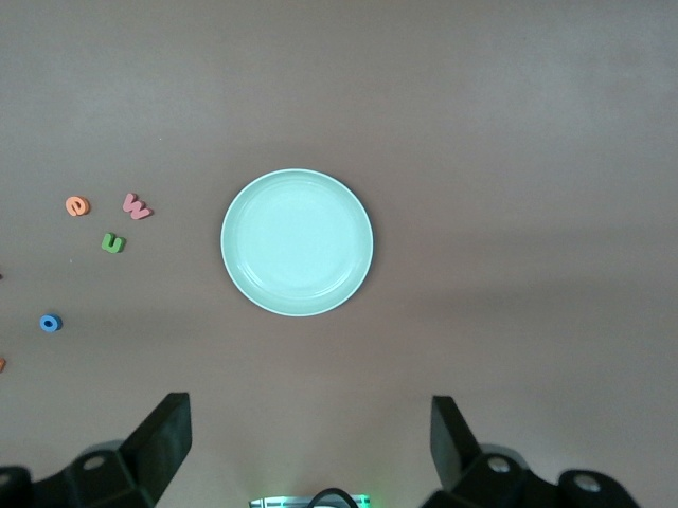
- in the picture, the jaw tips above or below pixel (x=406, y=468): Above
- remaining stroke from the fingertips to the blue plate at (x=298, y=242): 39.8 cm
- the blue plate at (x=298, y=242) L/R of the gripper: Left
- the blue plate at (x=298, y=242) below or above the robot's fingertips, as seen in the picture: Above
